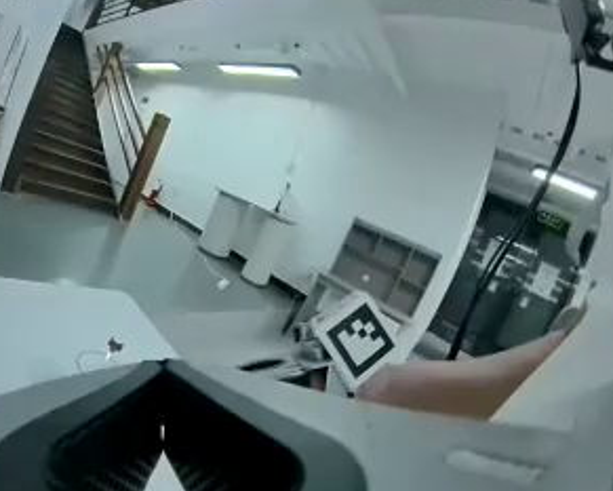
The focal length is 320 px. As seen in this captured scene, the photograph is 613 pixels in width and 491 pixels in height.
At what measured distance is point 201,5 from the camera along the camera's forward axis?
2.96 m

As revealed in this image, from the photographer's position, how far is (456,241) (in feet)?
10.04

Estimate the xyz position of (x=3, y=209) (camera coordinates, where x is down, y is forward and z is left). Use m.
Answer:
(-0.221, 1.624, 2.208)

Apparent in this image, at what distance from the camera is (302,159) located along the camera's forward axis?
11.939 feet

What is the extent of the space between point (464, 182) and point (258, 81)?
2.74 meters

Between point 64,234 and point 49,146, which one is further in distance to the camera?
point 49,146

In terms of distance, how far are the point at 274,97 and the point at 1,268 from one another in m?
3.61

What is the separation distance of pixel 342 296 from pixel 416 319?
709 millimetres

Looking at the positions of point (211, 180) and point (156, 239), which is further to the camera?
point (211, 180)

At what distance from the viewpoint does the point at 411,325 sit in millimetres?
3048

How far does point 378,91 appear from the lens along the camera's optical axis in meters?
3.44

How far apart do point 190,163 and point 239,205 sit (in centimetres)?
119.1

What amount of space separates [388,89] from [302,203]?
1.55 metres

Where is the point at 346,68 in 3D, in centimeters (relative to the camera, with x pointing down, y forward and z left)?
(-201.2, 356.9, -58.0)

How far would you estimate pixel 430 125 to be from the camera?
323.8 cm

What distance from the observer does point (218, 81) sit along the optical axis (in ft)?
13.69

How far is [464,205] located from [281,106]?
230.7 cm

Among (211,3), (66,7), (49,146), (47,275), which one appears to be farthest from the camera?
(211,3)

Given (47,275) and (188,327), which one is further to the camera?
(188,327)

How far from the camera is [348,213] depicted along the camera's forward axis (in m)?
3.40

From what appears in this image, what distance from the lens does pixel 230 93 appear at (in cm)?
407.0

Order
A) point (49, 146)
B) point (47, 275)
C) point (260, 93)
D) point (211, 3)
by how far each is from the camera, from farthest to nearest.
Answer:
point (260, 93)
point (211, 3)
point (49, 146)
point (47, 275)

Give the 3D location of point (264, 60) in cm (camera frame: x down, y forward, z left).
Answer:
(-241.7, 381.9, 40.3)
